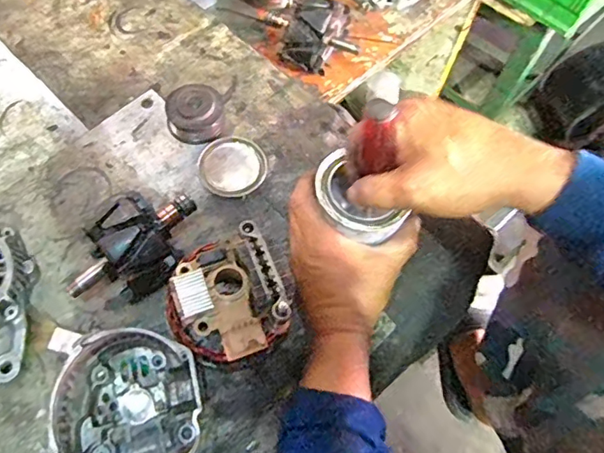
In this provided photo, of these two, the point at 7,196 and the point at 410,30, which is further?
the point at 410,30

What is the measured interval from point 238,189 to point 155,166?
0.10 metres

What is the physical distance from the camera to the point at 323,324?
0.47 meters

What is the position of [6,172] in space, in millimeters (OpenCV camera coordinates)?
(-347, -64, 548)

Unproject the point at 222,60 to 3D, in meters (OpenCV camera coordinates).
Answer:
(-0.106, -0.220, 0.638)

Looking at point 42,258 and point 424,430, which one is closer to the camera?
point 42,258

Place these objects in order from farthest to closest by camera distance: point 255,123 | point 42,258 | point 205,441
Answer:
point 255,123 > point 42,258 > point 205,441

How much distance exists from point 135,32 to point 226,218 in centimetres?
31.7

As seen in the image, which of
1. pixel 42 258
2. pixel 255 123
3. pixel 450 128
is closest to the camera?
pixel 450 128

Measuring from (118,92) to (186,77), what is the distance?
90mm

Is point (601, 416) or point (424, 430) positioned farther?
point (424, 430)

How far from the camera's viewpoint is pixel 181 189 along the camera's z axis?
1.842ft

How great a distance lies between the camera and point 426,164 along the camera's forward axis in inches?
13.85

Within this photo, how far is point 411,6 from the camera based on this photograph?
79.8cm

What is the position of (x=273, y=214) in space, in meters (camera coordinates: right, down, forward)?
(-0.034, -0.016, 0.552)

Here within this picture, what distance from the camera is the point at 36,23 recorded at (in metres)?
0.65

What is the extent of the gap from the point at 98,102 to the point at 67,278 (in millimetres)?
228

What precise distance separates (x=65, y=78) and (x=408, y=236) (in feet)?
1.54

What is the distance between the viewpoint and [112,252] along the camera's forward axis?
43.6 cm

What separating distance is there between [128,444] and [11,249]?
216mm

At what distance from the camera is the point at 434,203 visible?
0.35 metres

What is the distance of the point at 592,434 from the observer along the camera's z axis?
438 millimetres

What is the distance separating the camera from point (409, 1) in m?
0.79
